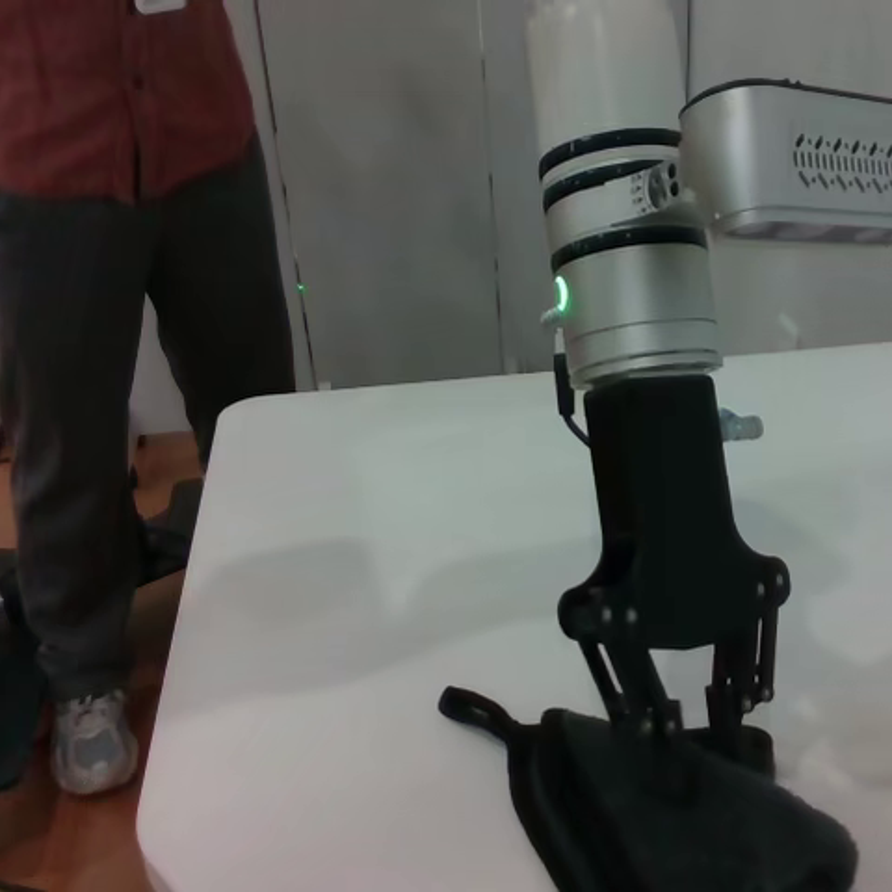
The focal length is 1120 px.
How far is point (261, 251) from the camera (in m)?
1.274
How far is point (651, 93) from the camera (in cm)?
35.5
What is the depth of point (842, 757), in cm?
43.5
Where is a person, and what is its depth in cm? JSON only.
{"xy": [118, 281], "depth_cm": 113.0}
